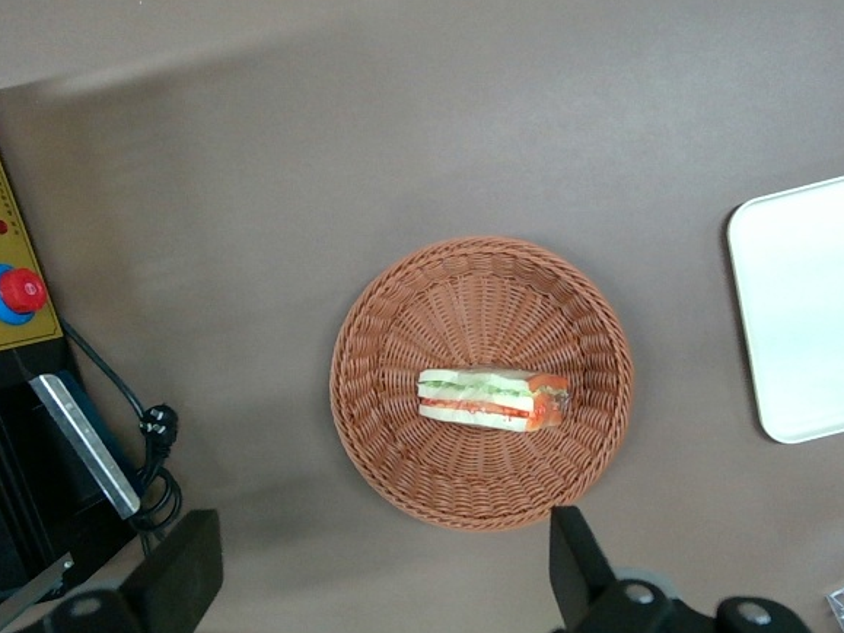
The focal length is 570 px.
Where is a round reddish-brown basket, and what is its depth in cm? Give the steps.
Pixel: (480, 295)
Opposite edges: (330, 384), (631, 384)
Span in the image = 631 - 330 = 301 px
Actual span ≈ 29.4 cm
Depth = focal length × actual span / span in the image = 570 × 29.4 / 301 = 55.7 cm
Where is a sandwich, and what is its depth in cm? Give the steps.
Pixel: (493, 400)
Opposite edges: (489, 427), (495, 369)
Span in the image = √((495 - 489)² + (427 - 369)²) = 58 px
Actual span ≈ 5.1 cm
Depth = focal length × actual span / span in the image = 570 × 5.1 / 58 = 50.1 cm
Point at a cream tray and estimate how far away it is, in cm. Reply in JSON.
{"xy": [843, 308], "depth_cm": 58.9}
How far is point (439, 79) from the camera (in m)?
0.560
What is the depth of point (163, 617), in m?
0.115
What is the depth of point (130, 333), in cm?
59.5
